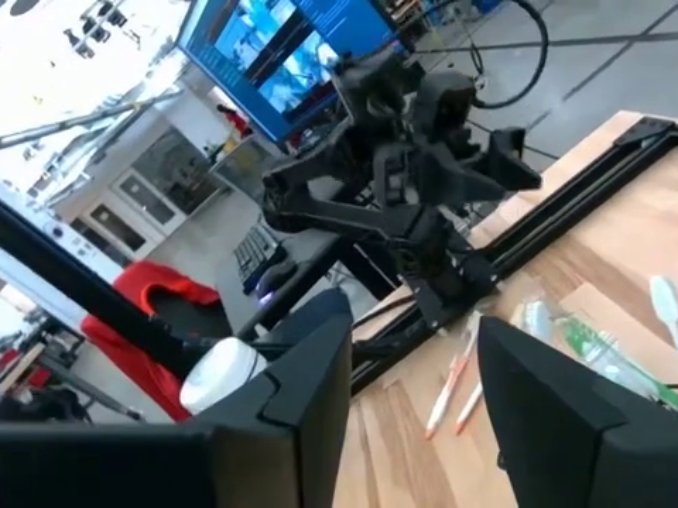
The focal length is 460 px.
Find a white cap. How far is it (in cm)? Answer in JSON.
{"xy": [232, 364], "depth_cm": 56.5}
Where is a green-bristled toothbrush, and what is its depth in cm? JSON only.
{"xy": [664, 298], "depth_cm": 29.2}
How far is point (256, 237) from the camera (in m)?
1.42
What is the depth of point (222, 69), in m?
1.30
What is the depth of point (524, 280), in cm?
64.1
